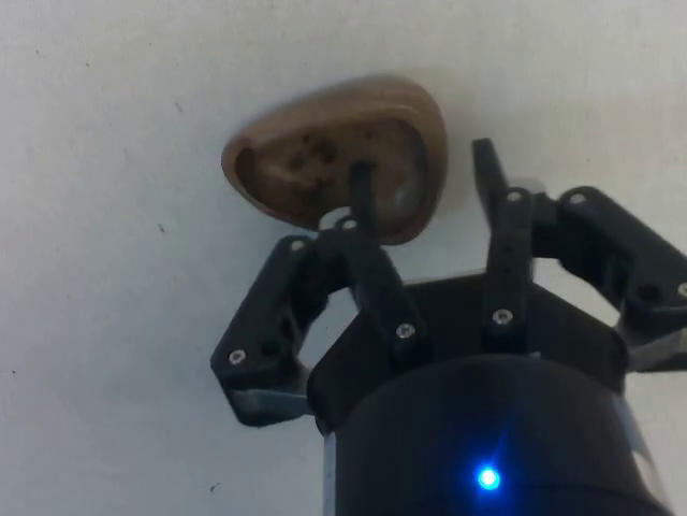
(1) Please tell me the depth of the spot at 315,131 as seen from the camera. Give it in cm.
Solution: 26.9
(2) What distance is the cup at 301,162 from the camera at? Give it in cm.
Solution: 28.4
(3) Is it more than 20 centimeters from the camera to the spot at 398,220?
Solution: yes
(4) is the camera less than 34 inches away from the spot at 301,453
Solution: yes
